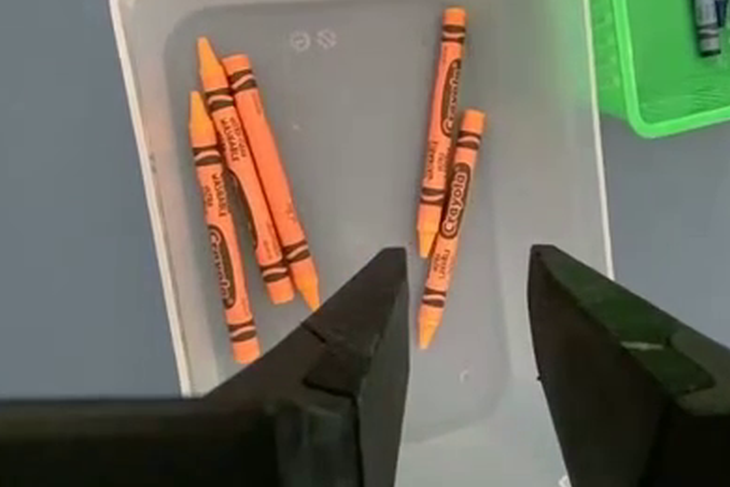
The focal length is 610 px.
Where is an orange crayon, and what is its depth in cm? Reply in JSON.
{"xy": [443, 260], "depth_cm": 22.6}
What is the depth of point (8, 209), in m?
0.186
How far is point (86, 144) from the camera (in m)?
0.193
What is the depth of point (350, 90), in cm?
21.9
